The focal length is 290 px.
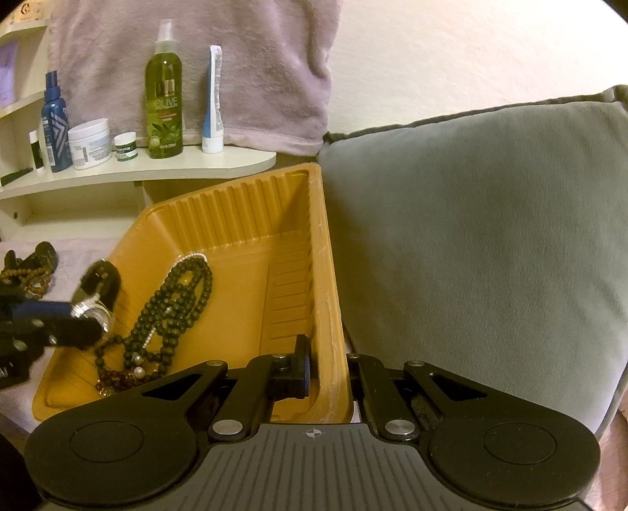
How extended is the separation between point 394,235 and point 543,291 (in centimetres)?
11.4

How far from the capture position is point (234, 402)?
0.07 metres

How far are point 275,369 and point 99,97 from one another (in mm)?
422

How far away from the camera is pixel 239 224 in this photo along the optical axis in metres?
0.30

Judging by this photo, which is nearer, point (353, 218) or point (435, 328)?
point (435, 328)

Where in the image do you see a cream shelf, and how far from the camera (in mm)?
(177, 167), 292 mm

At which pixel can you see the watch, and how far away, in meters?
(98,281), 0.158 meters

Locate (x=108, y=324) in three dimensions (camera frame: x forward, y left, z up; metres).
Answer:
(0.150, 0.128, -0.034)

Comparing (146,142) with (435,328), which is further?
(146,142)

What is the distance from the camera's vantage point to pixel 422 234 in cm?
18.7

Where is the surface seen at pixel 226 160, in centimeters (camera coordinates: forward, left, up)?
(31.4, 10.0, 12.9)

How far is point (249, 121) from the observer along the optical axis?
0.33m

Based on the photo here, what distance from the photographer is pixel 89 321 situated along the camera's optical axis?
0.14m

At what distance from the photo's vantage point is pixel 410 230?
0.642ft

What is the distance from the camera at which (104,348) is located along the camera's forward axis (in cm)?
18.2

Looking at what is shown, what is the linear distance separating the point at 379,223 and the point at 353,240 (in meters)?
0.03

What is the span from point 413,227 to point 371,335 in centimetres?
8.9

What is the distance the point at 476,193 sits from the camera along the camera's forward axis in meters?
0.16

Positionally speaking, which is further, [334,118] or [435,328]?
[334,118]

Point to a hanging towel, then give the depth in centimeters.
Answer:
(236, 59), 27.6 centimeters

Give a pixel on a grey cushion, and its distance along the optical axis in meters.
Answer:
[471,236], 0.159 meters
